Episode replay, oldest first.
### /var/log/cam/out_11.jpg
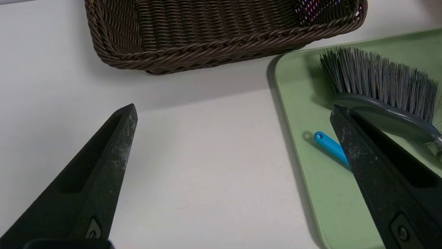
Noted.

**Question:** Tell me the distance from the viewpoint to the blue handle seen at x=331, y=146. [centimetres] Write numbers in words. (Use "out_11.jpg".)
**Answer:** thirty-two centimetres

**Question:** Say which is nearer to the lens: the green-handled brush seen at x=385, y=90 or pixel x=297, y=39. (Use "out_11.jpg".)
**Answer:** pixel x=297, y=39

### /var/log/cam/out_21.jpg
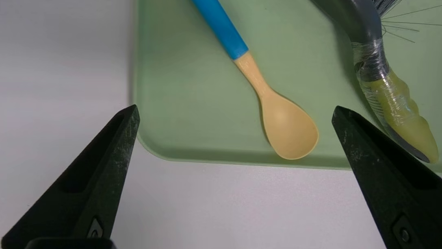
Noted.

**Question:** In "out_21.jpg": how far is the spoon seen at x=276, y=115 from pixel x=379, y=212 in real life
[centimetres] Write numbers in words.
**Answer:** fourteen centimetres

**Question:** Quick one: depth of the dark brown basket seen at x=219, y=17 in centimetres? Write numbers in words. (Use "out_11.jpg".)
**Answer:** thirty-eight centimetres

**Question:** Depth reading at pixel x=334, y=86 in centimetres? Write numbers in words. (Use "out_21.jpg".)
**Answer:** twenty-three centimetres

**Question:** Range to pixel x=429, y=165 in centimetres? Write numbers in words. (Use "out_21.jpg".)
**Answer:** twenty-seven centimetres

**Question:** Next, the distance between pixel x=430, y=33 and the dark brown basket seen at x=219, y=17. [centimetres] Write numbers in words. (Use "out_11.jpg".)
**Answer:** thirty-two centimetres

